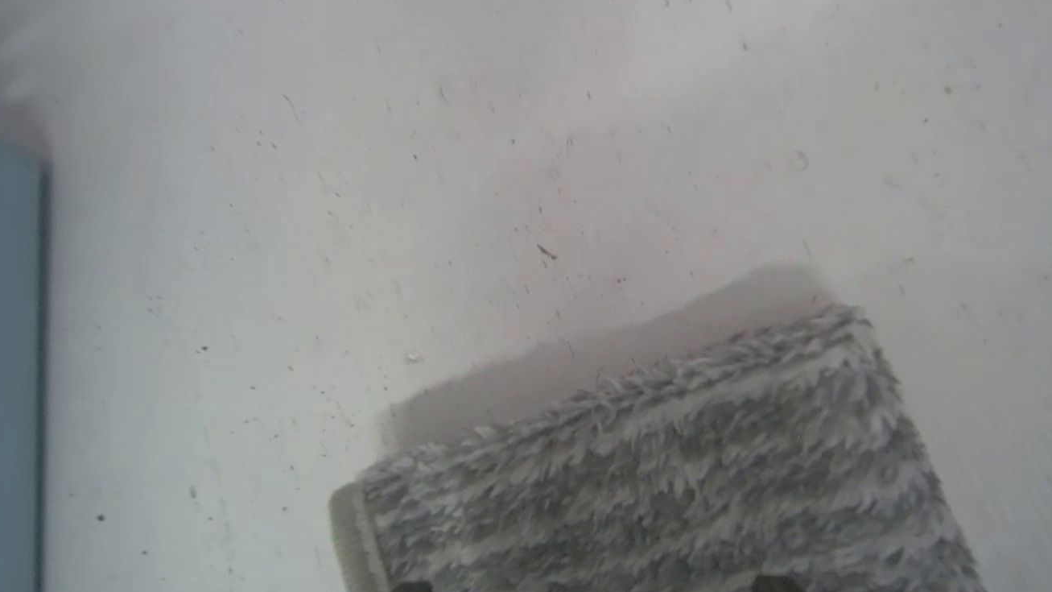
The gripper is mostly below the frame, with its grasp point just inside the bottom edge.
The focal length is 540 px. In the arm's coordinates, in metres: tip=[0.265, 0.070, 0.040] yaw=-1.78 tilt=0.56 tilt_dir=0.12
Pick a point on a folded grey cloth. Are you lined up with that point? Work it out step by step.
Folded grey cloth: at (666, 498)
Going straight down, the gripper lands at: (568, 538)
Gap right in the picture ≈ 0.021 m
Gap up in the picture ≈ 0.010 m
Picture right, in the arm's axes = (cos(yaw), sin(yaw)) = (cos(-1.78), sin(-1.78)) = (-0.208, -0.978)
Picture up, in the arm's axes = (-sin(yaw), cos(yaw)) = (0.978, -0.208)
Move = gap right × picture right + gap up × picture up = 0.021 × (-0.208, -0.978) + 0.010 × (0.978, -0.208) = (0.005, -0.023) m
Goal = tip + move = (0.265, 0.070) + (0.005, -0.023) = (0.270, 0.047) m
Distance to move = √(0.005² + (-0.023)²) = 0.024 m
Lined up (within 0.02 m)? 0.024 ≥ 0.02, so no
